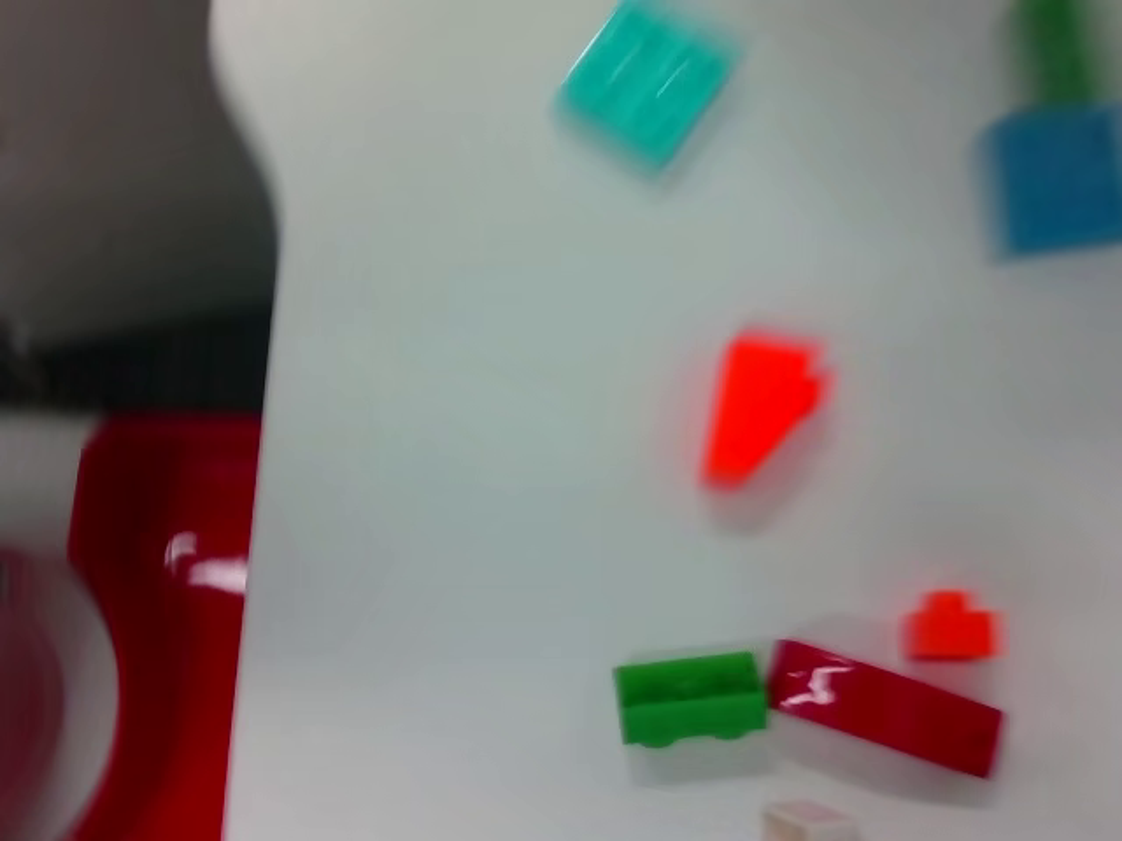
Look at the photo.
### Which appears later when sweeping across the photo from right to left, the blue block at [653, 70] or the dark red block at [831, 691]?
the blue block

### Someone told to hand over the left one of the dark red block at [831, 691] and the blue block at [653, 70], as seen in this photo, gives the dark red block at [831, 691]. Was that wrong?
yes

